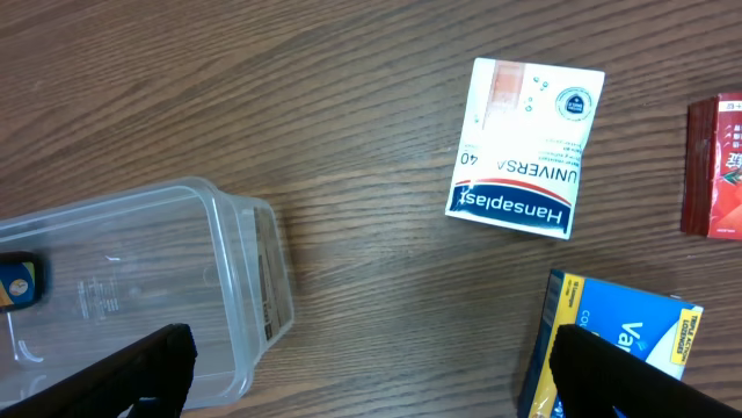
sideways move needed to align with the red box at x=712, y=204? Answer in a sentence.
=> Taken left-right from the claw, the red box at x=712, y=204 is located 20.9cm to the right.
If the end effector travels 6.8cm straight along where it's pointed, does it stop short of the red box at x=712, y=204?
=> yes
